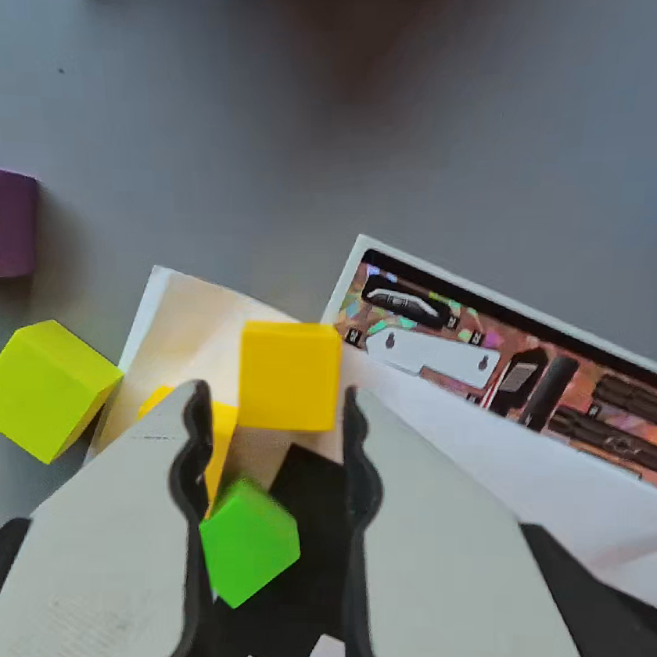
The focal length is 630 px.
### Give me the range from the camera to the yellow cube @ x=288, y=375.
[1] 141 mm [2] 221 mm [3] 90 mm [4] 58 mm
1

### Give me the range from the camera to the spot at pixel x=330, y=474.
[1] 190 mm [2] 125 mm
1

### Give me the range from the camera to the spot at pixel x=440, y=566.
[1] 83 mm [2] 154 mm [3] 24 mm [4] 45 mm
1

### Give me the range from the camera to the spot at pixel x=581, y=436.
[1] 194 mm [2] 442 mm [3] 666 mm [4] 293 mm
1

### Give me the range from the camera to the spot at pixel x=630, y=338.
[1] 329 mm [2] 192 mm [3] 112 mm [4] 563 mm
2

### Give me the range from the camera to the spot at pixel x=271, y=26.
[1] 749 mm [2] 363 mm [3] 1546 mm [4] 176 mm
4

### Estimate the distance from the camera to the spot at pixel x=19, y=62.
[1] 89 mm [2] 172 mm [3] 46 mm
2

